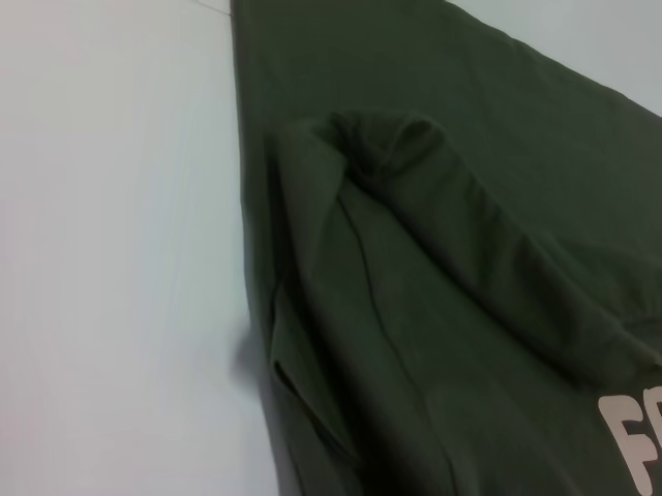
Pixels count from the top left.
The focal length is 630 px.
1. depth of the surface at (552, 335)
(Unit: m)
0.311 m.
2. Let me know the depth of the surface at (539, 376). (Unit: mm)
296 mm.
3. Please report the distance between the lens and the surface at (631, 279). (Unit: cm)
39.7 cm.
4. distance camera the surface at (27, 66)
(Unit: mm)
234 mm.
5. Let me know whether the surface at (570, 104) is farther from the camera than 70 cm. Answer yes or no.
No.
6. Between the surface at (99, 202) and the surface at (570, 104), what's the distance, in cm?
40.1 cm.
